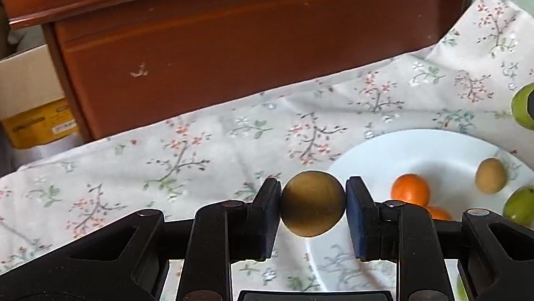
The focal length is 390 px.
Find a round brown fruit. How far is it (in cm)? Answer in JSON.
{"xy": [312, 210], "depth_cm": 14.1}
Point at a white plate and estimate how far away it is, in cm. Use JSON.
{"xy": [367, 160], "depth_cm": 31.9}
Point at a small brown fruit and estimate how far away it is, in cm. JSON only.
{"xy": [490, 176], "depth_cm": 28.6}
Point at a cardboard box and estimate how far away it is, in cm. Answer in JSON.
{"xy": [21, 89], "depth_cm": 36.8}
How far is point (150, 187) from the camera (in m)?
0.296
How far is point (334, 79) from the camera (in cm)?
41.2
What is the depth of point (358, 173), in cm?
30.8
